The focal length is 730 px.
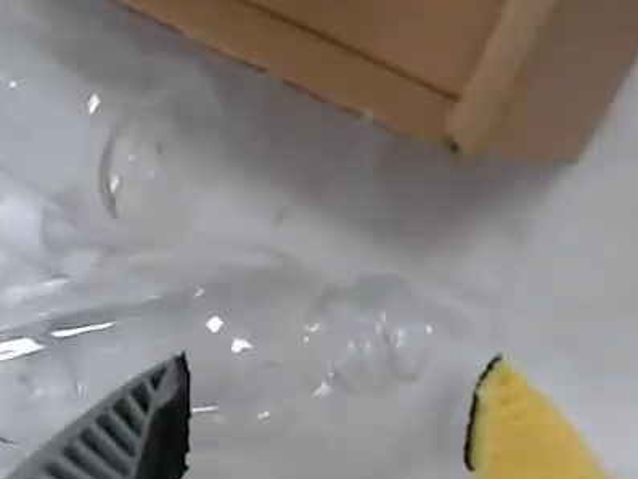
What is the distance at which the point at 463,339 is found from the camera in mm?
135

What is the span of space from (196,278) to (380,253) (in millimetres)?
42

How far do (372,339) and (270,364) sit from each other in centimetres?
2.3

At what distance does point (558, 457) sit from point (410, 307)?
0.045 metres

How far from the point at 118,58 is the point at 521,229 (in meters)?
0.094

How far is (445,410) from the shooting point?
137 mm

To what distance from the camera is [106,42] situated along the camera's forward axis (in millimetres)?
162

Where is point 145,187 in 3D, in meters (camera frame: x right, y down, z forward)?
(-0.039, -0.012, 0.162)

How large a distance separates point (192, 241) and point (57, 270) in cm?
4.2

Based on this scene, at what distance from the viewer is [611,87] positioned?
117 millimetres

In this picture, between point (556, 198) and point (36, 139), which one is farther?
point (36, 139)

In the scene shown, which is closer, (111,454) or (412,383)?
(111,454)

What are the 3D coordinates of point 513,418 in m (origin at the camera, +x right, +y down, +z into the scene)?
(0.028, 0.026, 0.107)

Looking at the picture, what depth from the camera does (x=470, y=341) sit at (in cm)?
13.4

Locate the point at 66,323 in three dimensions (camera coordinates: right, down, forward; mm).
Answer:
(-63, 21, 174)

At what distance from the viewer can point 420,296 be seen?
13.8 centimetres

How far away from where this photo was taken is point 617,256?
0.406 ft

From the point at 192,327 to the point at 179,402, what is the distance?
0.047 m

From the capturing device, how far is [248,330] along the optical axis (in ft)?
0.501

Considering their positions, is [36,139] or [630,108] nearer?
[630,108]

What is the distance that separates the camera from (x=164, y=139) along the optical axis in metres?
0.158
